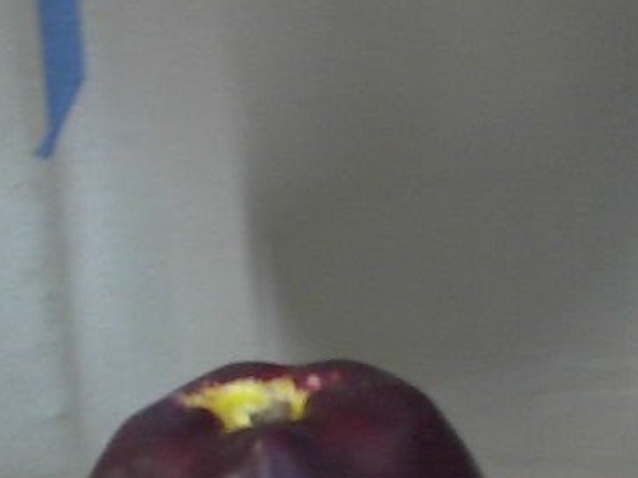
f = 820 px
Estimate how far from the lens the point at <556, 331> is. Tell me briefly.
Close to 208 mm.
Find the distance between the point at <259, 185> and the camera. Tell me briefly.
It's about 195 mm away.
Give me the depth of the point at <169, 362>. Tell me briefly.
It's about 208 mm away.
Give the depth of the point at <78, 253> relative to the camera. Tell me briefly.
Estimated at 199 mm.
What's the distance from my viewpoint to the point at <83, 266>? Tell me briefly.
The depth is 200 mm.
